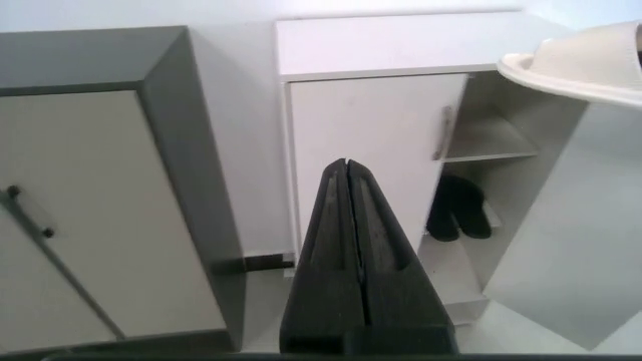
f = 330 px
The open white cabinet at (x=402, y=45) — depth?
0.466 m
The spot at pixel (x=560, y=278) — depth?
0.654 m
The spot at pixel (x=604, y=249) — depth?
0.576 m
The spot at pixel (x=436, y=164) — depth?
0.510 m
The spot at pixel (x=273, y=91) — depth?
0.685 m
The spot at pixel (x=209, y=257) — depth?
0.626 m
